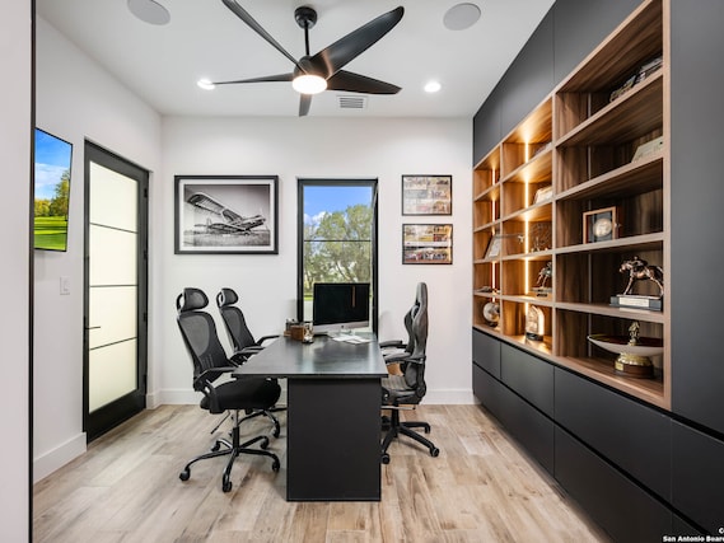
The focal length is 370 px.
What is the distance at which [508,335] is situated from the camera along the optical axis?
10.1ft

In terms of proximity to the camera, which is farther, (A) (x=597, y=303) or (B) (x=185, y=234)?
(B) (x=185, y=234)

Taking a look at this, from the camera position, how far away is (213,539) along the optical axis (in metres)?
1.81

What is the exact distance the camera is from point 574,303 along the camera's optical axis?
213 centimetres

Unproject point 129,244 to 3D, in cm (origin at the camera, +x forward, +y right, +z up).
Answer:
(352, -222, 26)

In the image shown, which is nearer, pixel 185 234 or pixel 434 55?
pixel 434 55

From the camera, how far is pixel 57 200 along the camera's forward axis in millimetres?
2528

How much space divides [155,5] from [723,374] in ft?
10.9

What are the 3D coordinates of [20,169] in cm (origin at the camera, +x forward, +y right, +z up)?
(131, -120, 36)

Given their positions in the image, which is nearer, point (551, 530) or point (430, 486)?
point (551, 530)

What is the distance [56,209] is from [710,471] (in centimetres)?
364

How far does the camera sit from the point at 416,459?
2632 mm

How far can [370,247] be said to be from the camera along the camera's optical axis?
4.08 meters

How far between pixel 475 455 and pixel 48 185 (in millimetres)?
3489

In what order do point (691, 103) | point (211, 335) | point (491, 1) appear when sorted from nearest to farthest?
point (691, 103), point (491, 1), point (211, 335)

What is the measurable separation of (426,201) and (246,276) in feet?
6.81

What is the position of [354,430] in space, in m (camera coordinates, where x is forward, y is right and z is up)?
(2.08, -0.04, -0.90)

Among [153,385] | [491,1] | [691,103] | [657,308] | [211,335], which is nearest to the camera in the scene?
[691,103]

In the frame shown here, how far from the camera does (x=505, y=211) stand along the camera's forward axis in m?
3.14

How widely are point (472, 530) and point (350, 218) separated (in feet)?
9.90

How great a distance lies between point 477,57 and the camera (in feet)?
9.28

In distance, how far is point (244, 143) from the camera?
3919mm

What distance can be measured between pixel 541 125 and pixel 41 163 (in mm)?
3398
